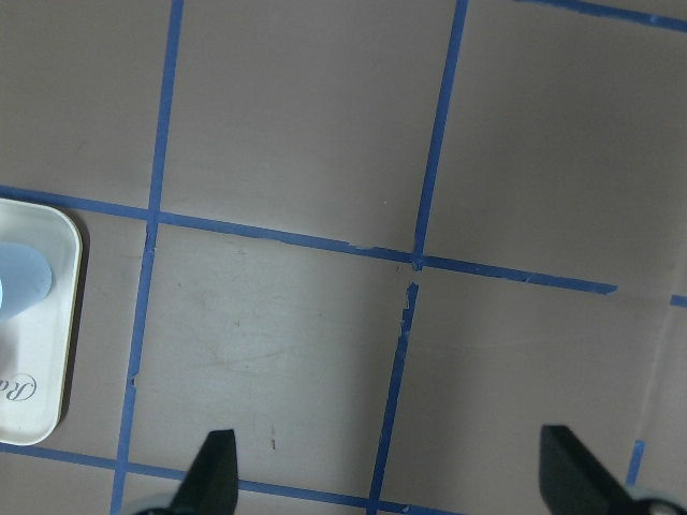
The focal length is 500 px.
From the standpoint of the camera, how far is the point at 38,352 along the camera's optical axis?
45.7 centimetres

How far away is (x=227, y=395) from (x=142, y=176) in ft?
0.702

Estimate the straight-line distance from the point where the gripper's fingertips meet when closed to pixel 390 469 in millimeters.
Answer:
346

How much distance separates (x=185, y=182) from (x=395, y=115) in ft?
0.644

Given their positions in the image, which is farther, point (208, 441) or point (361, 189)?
point (361, 189)

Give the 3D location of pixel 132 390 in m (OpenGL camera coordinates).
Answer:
(-0.200, -0.122, -0.464)

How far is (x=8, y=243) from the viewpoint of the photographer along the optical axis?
43.3 centimetres

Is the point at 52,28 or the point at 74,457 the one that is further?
the point at 74,457

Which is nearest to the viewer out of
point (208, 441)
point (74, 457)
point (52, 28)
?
point (208, 441)

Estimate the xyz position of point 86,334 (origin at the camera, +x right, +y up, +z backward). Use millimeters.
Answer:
(-240, -69, -458)

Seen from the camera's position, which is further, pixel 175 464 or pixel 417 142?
pixel 175 464

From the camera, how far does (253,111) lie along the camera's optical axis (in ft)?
1.436

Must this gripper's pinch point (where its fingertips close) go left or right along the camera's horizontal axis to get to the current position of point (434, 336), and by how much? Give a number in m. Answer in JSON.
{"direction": "right", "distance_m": 0.069}

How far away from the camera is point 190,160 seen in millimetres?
442

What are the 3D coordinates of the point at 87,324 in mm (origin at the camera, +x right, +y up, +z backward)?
(-238, -60, -457)

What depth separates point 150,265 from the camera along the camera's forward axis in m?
0.452

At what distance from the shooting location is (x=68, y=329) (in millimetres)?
447

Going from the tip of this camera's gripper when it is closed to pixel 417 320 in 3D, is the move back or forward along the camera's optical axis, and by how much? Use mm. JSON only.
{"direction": "forward", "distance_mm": 299}

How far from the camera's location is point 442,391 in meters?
0.466

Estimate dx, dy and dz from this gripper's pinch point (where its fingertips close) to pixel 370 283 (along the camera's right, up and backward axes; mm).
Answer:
(10, 35, -295)

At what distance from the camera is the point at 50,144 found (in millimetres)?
439

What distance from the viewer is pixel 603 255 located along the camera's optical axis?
17.88 inches

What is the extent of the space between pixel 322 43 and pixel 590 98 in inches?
9.49

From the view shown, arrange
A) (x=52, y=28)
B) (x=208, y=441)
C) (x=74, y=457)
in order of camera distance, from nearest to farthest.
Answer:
(x=208, y=441) < (x=52, y=28) < (x=74, y=457)

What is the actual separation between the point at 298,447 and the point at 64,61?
0.406 m

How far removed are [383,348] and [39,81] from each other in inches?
15.23

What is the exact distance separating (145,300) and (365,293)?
0.201 m
